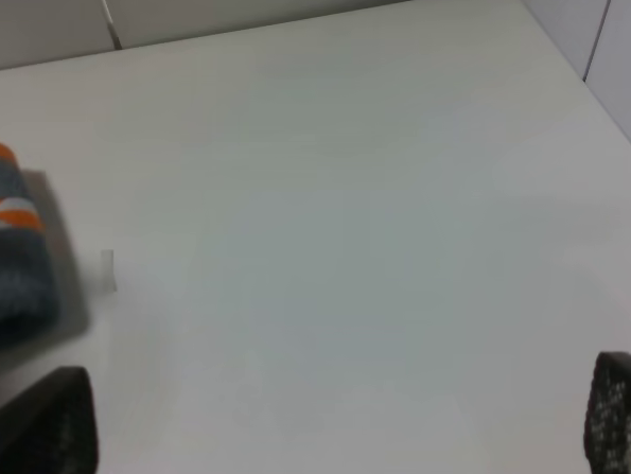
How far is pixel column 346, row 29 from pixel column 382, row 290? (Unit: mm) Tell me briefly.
Pixel column 346, row 29 and pixel column 382, row 290 are 320 mm apart.
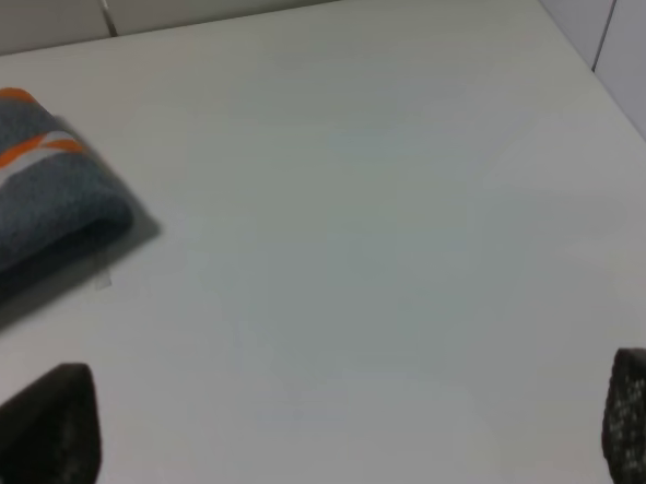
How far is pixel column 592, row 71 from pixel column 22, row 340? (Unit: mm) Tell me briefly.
Pixel column 592, row 71 and pixel column 22, row 340 are 505 mm apart.
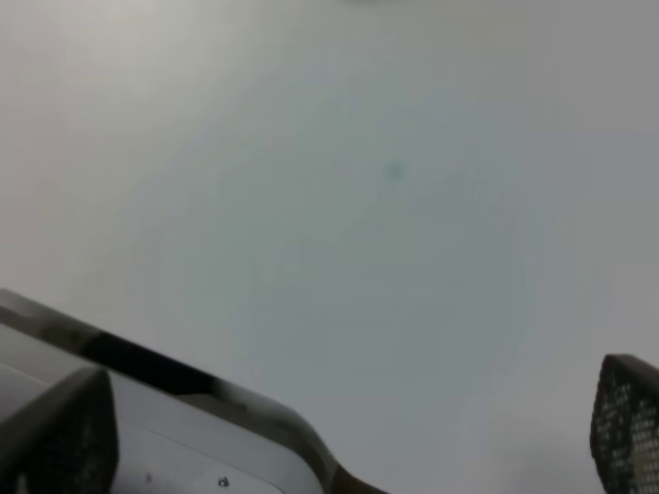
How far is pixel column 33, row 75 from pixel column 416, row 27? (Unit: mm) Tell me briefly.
Pixel column 33, row 75 and pixel column 416, row 27 are 222 mm apart.
